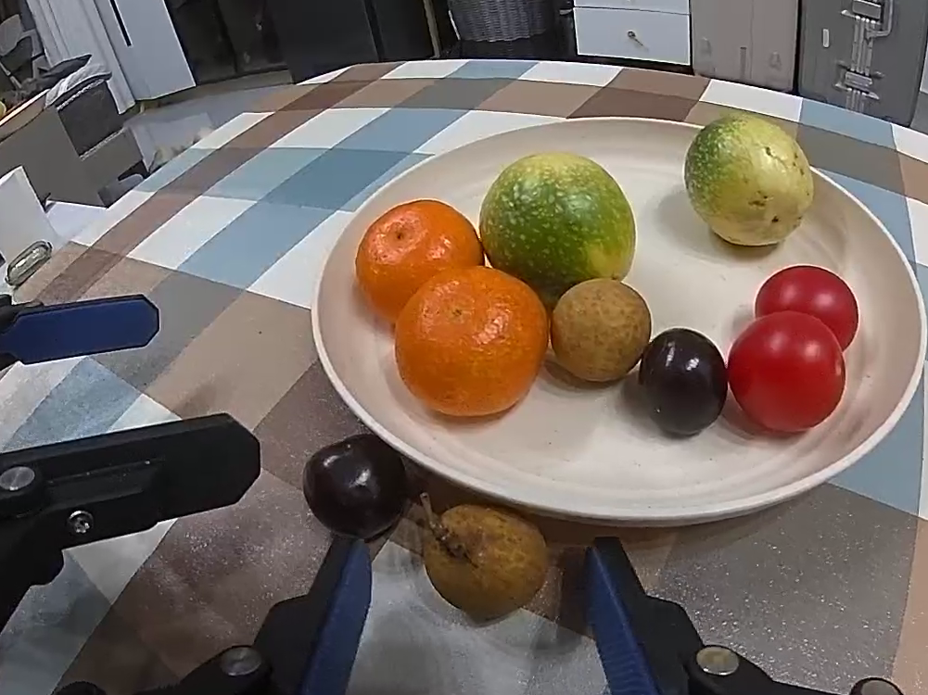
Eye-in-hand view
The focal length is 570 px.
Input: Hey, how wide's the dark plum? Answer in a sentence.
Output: The width across the dark plum works out to 0.03 m.
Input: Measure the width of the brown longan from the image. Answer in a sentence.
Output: From the image, the width of the brown longan is estimated at 0.03 m.
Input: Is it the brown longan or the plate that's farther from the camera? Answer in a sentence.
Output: Comparing how far the brown longan and the plate are from the camera, the farther is the plate.
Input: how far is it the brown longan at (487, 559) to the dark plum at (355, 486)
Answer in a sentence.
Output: Going straight from the brown longan to the dark plum covers 0.04 m.
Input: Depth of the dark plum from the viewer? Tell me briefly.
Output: The depth of the dark plum is 0.13 m.
